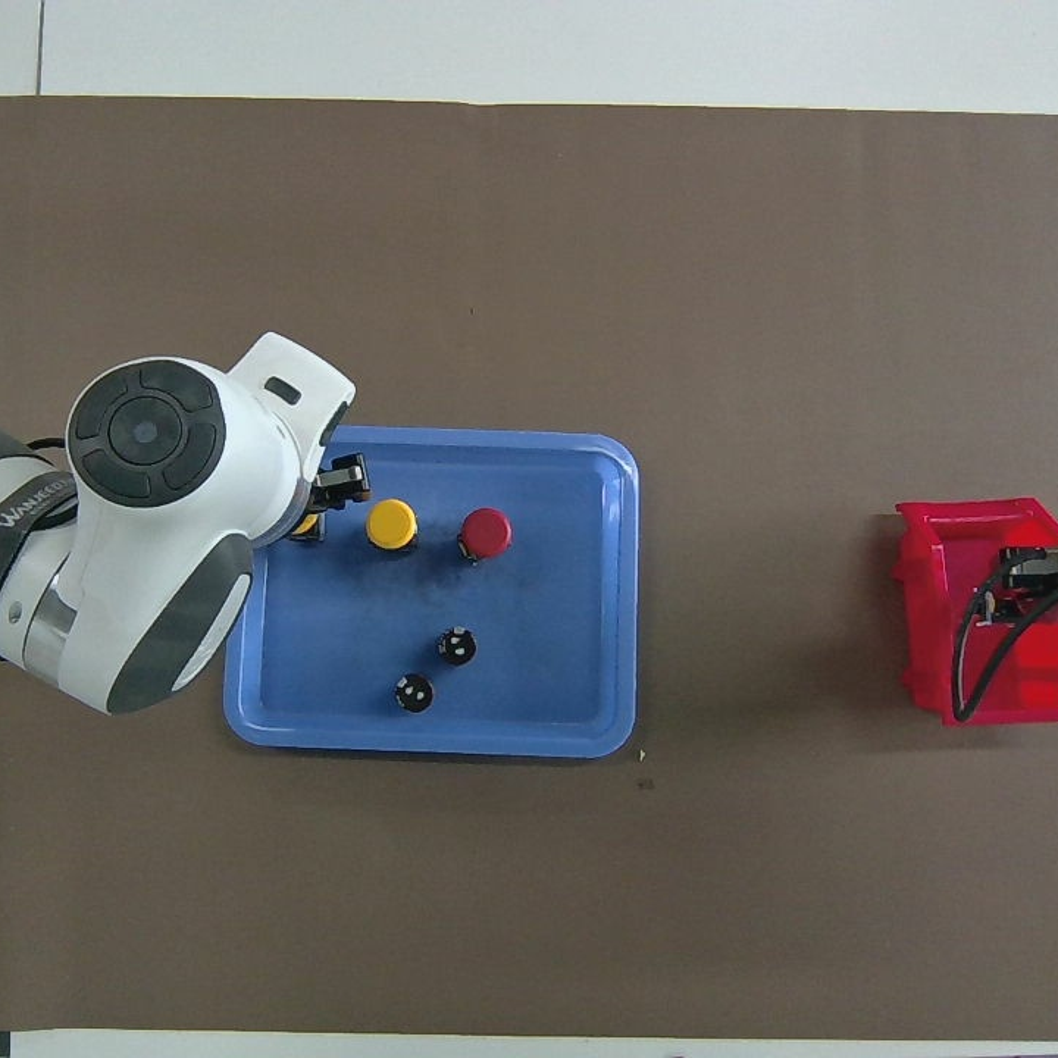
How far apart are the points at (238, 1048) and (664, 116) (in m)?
0.867
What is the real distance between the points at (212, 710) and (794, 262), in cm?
63.2
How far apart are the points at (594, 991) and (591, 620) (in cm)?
29.9
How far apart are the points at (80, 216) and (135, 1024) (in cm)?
68.4
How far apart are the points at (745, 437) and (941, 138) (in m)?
0.323
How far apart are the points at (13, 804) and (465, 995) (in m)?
0.399
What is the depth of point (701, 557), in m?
0.852
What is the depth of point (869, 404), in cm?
87.5
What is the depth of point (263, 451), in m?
0.489
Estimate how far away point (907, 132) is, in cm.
89.1
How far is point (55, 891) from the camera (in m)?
0.818
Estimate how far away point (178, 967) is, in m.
0.814
